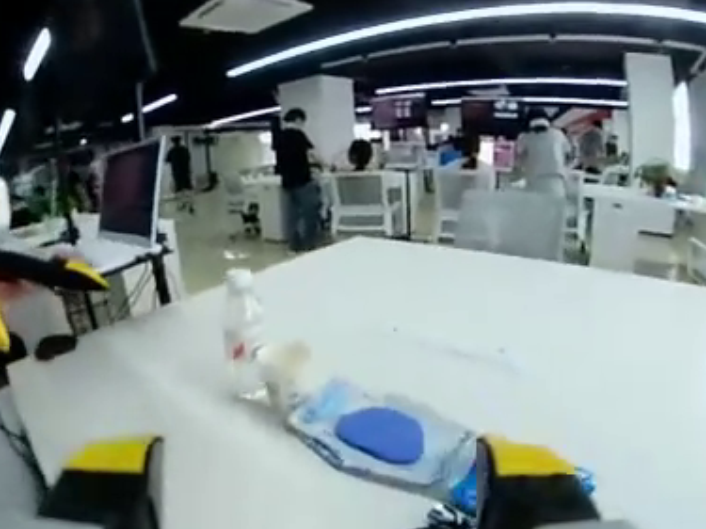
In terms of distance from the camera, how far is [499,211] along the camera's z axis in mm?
1435

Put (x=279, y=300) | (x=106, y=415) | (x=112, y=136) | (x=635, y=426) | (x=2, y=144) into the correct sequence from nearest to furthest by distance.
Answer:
(x=635, y=426) → (x=106, y=415) → (x=279, y=300) → (x=2, y=144) → (x=112, y=136)

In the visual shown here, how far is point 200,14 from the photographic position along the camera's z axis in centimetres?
282.3

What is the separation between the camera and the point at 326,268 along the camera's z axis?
1097mm

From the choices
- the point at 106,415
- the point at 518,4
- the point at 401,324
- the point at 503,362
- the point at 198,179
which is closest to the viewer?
the point at 106,415

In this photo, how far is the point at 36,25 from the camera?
221.2cm

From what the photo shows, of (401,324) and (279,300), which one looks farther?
(279,300)

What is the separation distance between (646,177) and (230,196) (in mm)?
4900

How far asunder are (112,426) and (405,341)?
0.484m

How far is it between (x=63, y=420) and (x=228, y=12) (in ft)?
11.801

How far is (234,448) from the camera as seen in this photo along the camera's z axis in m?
0.412

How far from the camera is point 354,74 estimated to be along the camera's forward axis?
615.6 centimetres

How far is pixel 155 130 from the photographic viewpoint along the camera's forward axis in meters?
5.327

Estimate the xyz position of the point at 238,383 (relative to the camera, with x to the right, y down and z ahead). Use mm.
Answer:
(-156, 164, 510)

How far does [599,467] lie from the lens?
1.092 feet

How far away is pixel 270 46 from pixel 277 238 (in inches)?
104.86

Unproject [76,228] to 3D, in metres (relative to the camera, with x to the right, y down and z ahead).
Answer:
(-1.242, -0.168, 1.463)

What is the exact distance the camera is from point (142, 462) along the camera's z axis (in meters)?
0.080

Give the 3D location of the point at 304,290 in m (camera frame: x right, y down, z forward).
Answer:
(-0.115, 0.062, 0.924)

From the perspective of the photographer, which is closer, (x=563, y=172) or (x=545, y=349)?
(x=545, y=349)

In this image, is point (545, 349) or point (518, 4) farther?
point (518, 4)

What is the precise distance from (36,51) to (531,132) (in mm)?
4462

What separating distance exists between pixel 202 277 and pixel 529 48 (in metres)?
5.243
